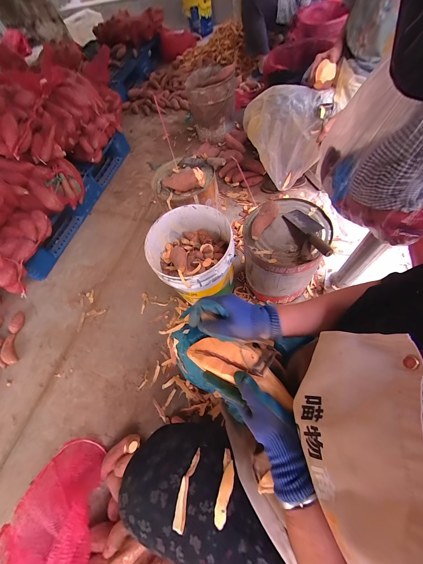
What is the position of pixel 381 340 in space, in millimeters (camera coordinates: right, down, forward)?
(182, 63, 220)

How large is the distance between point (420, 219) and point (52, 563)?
40.07 inches

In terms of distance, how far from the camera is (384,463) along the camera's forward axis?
6.17 inches

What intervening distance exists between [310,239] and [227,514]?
59.8 cm

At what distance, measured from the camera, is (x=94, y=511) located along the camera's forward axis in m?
0.674

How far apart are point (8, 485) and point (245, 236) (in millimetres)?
1233

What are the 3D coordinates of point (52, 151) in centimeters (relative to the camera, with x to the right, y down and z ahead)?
(-78.7, -64.7, 101.6)

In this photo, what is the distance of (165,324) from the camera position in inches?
35.64

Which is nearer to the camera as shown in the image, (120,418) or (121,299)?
(120,418)

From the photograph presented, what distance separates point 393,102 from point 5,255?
129.3cm

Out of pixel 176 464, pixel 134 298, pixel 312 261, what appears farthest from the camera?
pixel 134 298

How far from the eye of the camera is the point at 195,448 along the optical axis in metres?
0.385

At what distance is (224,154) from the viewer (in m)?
1.194

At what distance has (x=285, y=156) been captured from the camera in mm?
852

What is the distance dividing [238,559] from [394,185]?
1.766 feet

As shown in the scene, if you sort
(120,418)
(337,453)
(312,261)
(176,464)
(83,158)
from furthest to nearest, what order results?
(83,158) > (120,418) > (312,261) > (176,464) > (337,453)

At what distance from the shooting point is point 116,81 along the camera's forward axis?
153.6 centimetres

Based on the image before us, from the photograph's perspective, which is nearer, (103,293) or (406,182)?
(406,182)

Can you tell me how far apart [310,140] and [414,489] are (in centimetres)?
96.7

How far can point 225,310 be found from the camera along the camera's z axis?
0.332 metres

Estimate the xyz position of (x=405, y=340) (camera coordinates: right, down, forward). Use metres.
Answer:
(0.189, 0.057, 0.201)

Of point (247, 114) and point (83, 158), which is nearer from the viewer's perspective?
point (247, 114)

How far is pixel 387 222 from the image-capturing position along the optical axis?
281 millimetres
